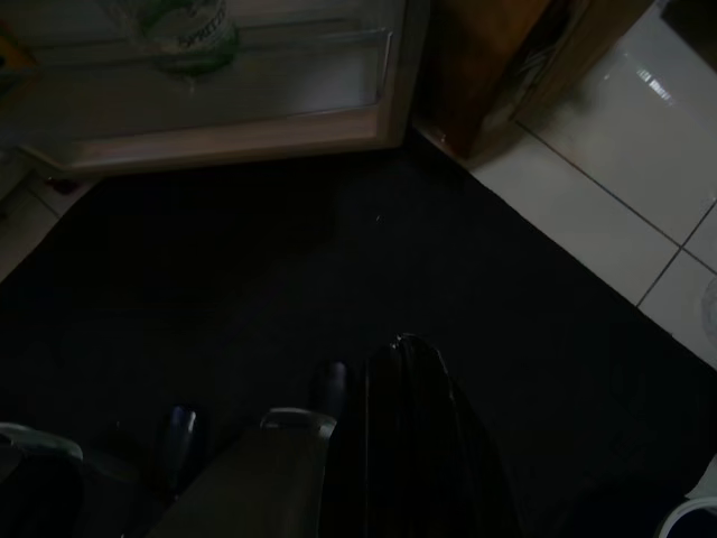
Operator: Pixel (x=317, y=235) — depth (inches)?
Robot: 26.6 in
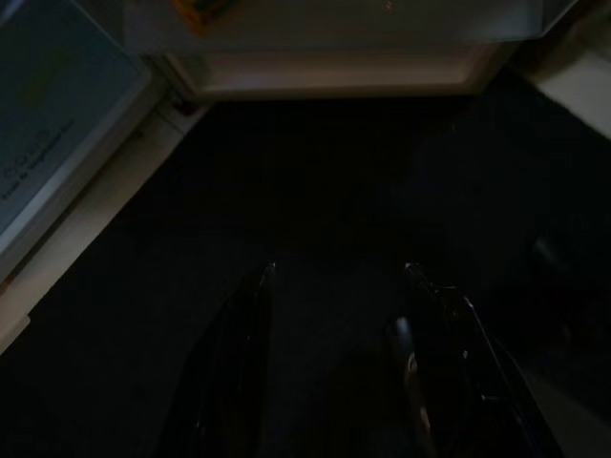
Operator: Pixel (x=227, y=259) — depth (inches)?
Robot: 26.0 in
